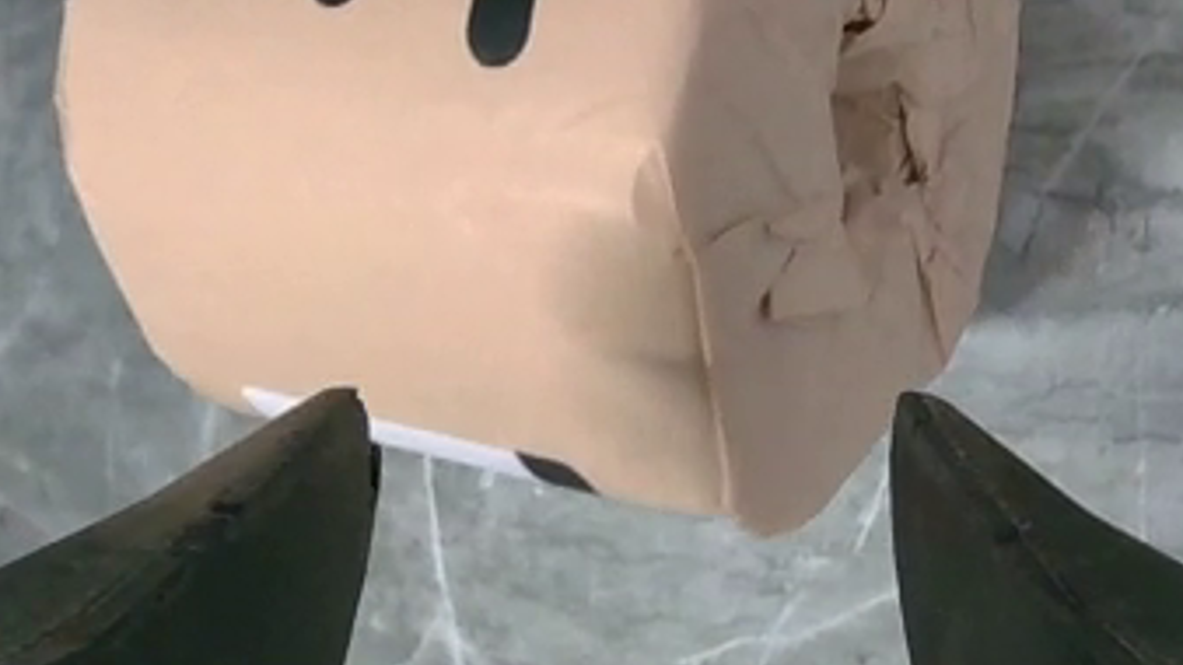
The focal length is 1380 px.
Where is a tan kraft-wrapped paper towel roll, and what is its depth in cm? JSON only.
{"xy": [558, 113], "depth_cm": 14.9}
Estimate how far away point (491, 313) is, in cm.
16.2
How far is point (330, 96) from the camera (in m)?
0.17
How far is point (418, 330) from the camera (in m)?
0.17
